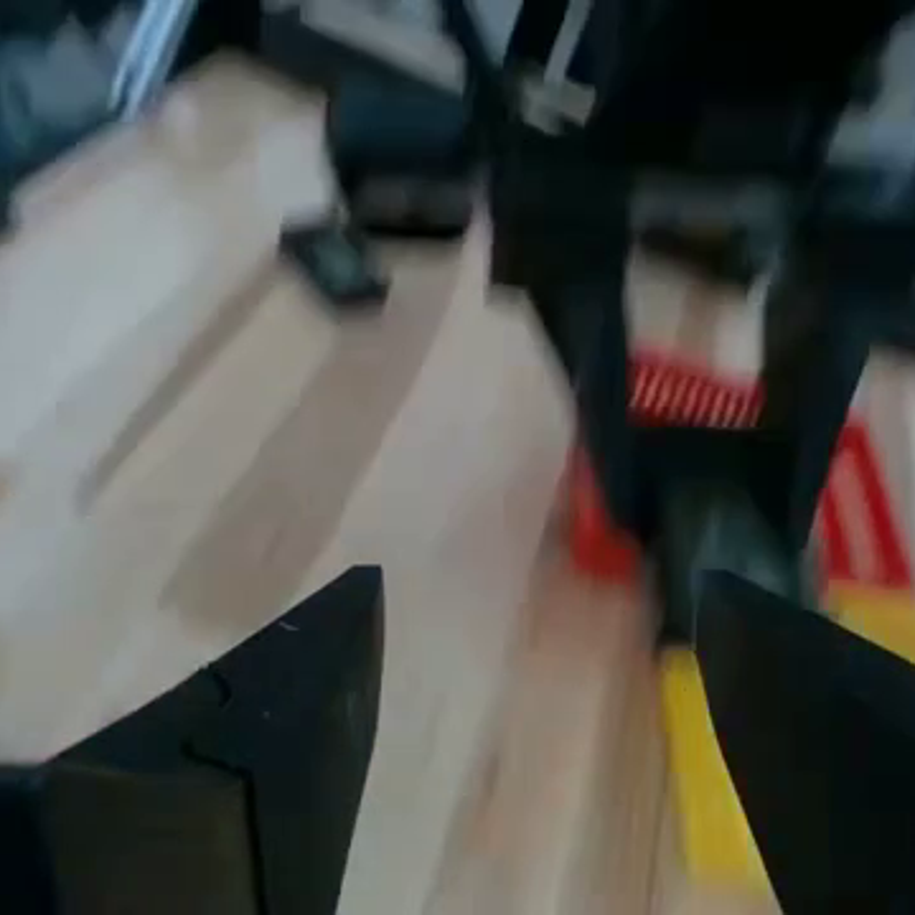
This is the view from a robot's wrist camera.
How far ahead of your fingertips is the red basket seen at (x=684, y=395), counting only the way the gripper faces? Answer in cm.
Roughly 30.6cm.

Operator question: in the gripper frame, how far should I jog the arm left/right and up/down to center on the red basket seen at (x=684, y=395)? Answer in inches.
4.0in to the right and 2.3in down.

